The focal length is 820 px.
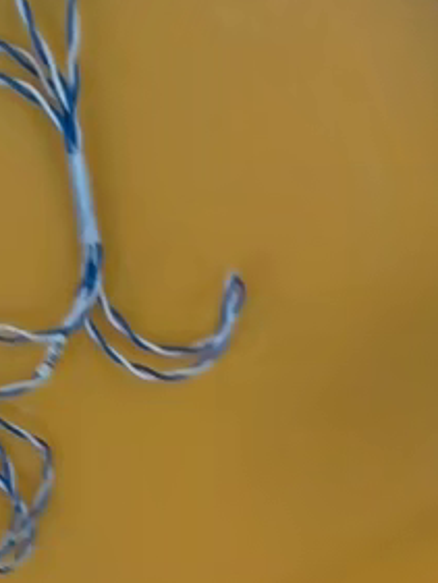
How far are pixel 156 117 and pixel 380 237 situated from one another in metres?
0.058

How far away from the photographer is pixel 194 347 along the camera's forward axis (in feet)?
0.640

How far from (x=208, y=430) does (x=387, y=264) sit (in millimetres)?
58

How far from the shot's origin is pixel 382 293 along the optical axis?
199 millimetres

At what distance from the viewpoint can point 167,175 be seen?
18.8 cm

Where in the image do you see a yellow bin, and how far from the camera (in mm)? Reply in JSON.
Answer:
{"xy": [366, 306], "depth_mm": 199}

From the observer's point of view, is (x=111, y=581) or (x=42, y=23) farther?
(x=111, y=581)

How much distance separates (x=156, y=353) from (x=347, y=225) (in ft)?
0.173

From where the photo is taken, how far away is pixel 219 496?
20.3 cm

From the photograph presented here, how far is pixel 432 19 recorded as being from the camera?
0.190 meters

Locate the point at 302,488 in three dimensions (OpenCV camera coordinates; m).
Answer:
(0.021, 0.050, 0.205)

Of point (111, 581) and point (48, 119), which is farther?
point (111, 581)

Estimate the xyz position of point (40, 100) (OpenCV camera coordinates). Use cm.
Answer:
(-3.8, -4.0, 17.9)

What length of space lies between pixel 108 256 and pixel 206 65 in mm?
46

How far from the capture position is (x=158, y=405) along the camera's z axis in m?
0.197

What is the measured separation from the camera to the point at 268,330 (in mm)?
197

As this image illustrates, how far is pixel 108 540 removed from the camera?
20.1cm
